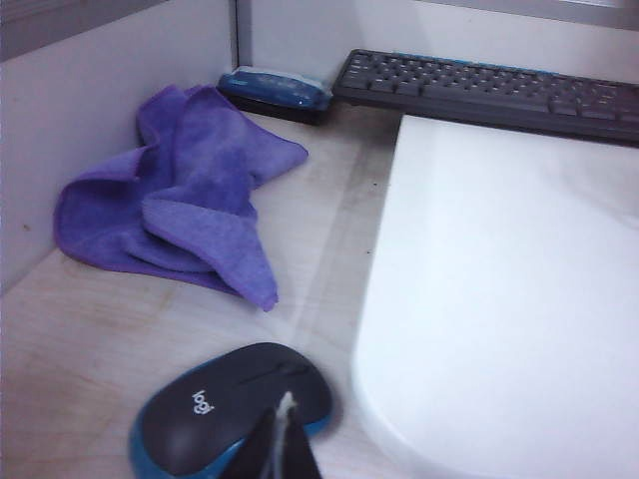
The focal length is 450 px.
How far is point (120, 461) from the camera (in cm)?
21.3
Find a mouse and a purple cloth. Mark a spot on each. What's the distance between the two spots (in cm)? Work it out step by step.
Mouse: pixel (231, 410), depth ≈ 20.4 cm
Purple cloth: pixel (181, 205), depth ≈ 30.8 cm
Gap in the image plane ≈ 11.5 cm
Depth gap = 30.8 - 20.4 = 10.4 cm
Total distance = sqrt(gap in the image plane^2 + depth gap^2) = sqrt(11.5^2 + 10.4^2) = 15.5 cm
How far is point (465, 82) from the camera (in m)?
0.45
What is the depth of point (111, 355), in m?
0.26
